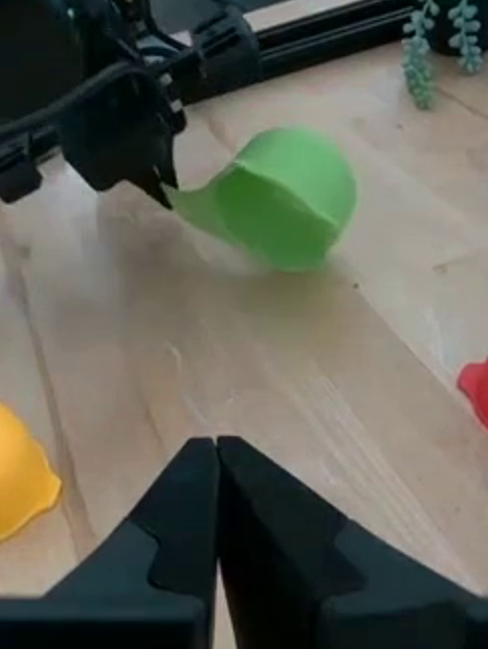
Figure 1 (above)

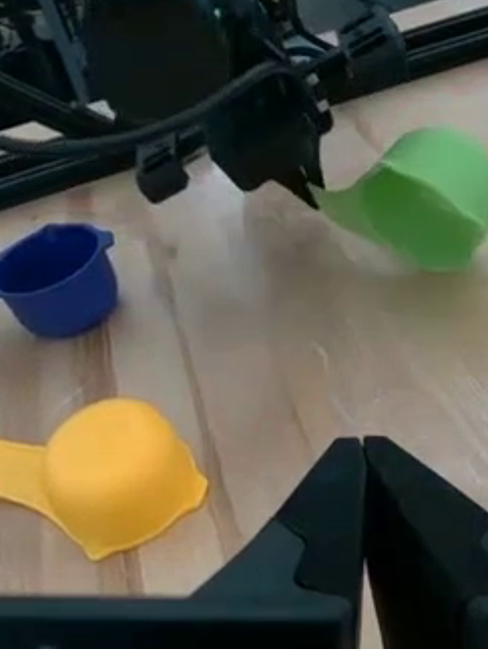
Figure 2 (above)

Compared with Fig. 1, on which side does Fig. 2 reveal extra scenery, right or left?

Left.

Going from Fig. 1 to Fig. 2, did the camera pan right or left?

Left.

